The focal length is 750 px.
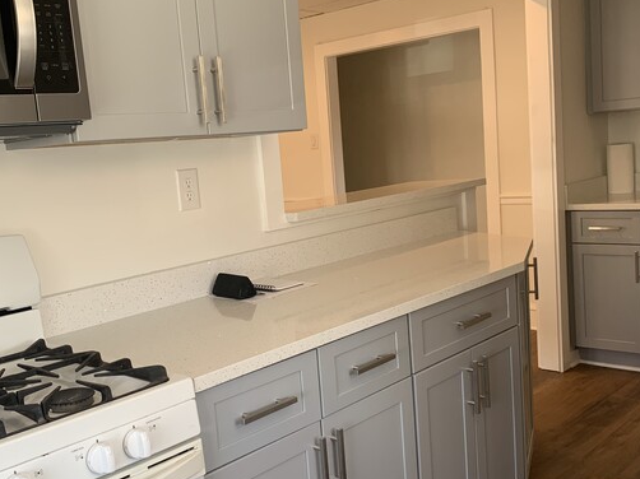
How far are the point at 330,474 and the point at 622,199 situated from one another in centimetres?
302

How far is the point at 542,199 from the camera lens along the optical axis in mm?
4059

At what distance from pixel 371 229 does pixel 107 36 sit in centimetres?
147

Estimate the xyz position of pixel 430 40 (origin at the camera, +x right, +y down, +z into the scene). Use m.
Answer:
(0.86, -1.57, 6.00)

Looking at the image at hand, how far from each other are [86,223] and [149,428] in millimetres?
812

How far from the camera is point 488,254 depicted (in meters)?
2.71

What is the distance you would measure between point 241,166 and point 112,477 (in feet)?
4.34

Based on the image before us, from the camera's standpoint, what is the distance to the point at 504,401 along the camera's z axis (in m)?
2.51

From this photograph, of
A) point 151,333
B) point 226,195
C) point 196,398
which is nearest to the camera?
point 196,398

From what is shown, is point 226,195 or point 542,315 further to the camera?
point 542,315

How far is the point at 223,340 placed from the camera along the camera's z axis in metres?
1.74

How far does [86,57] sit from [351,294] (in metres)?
0.96

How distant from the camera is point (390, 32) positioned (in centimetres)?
537

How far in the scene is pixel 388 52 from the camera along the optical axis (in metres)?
6.43

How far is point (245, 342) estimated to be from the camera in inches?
67.5

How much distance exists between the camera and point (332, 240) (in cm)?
274

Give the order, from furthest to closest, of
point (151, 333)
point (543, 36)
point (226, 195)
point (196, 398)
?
point (543, 36) → point (226, 195) → point (151, 333) → point (196, 398)

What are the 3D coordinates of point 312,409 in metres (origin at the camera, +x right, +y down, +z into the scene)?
(-0.02, 0.40, 1.78)

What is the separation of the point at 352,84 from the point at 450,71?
1.11 metres

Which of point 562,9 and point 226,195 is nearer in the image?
point 226,195

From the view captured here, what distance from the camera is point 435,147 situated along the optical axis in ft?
20.2

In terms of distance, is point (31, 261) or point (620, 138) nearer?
point (31, 261)

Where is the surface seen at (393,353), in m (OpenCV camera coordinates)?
(0.19, 0.30, 2.01)
